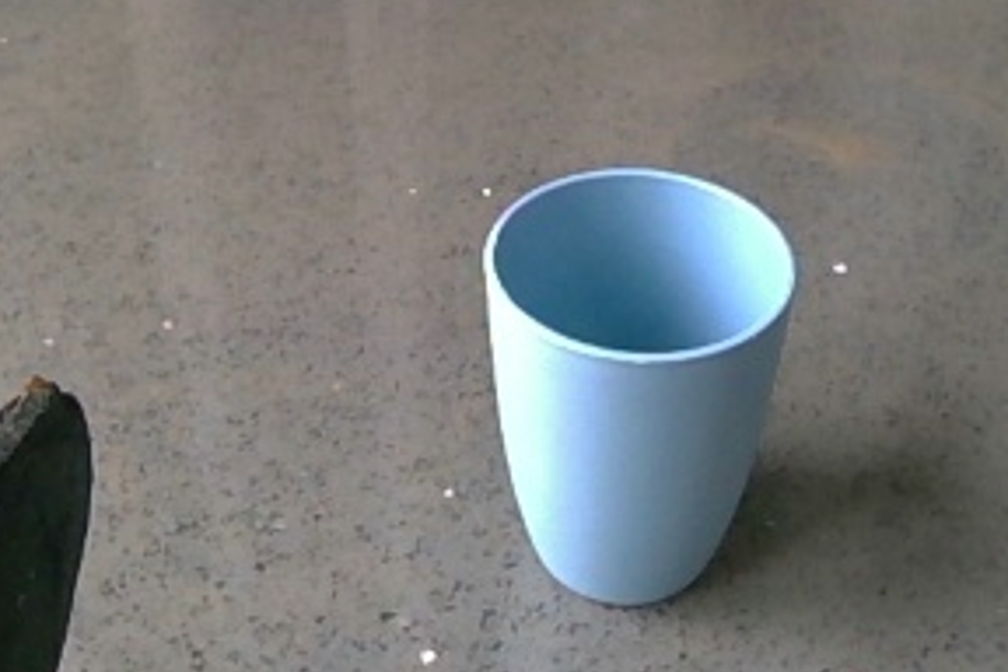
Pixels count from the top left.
<question>So how long's the blue cup? (Unit: inches)</question>
<answer>4.6</answer>
<question>Looking at the blue cup, how wide is it? (Unit: inches)</question>
<answer>2.6</answer>
